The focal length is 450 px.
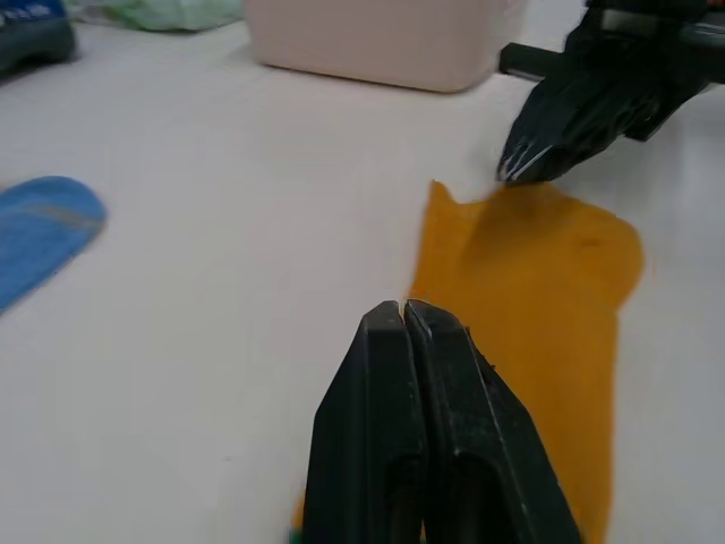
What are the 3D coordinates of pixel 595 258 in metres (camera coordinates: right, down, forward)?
(0.097, -0.004, 0.186)

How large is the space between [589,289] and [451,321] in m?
0.117

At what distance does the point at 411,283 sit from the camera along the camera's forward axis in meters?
0.188

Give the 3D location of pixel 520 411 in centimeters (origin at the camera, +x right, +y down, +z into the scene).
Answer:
(2.3, 2.1, 6.5)

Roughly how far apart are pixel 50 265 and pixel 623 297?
25.6cm

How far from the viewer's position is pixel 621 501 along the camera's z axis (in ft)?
0.386

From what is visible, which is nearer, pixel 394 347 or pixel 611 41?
pixel 394 347

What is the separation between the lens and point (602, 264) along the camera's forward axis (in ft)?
0.601

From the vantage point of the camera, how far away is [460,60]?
324 mm

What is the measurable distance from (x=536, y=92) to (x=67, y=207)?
245 mm

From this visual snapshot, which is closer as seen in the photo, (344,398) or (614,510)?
(344,398)

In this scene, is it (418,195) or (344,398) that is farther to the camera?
(418,195)

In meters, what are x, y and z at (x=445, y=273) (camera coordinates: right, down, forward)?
(0.035, 0.003, 0.188)

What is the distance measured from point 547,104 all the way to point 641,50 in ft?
0.158

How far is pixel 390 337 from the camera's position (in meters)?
0.075

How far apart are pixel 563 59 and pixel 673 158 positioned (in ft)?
0.341

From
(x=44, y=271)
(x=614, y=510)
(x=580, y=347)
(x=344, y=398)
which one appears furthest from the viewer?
(x=44, y=271)

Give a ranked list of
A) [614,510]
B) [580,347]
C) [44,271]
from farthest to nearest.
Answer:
1. [44,271]
2. [580,347]
3. [614,510]

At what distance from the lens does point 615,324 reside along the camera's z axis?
0.524 ft

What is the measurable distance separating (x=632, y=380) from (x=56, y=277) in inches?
9.86

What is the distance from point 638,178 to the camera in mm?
228

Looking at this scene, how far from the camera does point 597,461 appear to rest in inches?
4.91

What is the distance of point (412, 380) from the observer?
66 millimetres
